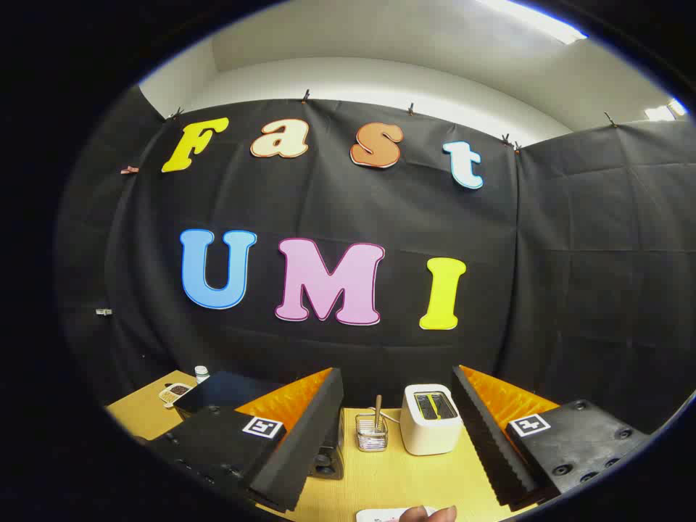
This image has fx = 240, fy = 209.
(1) depth from camera for the spot at (425, 313)
In inches, please.
Solution: roughly 32.8 in
(2) Is the gap between the camera and the spot at (235, 155) smaller than 13 in? (Y/N)
Solution: N
(3) Find the distance between the white toaster at pixel (431, 425) and the camera. In inches, please.
Solution: roughly 13.7 in
(4) Give the 3D distance separating the white toaster at pixel (431, 425) and the spot at (235, 155). In inches, please.
Solution: roughly 47.2 in
